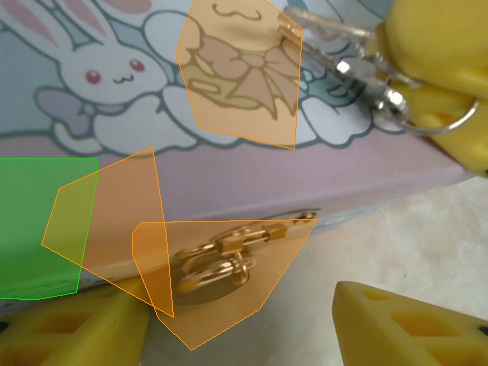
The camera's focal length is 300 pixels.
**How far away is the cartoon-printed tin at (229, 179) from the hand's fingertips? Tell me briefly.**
The gap is 2 in.

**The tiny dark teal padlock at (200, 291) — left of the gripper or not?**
yes

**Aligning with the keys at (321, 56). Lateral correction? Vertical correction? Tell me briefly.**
Move 1 in to the right and 3 in up to align with the keys at (321, 56).

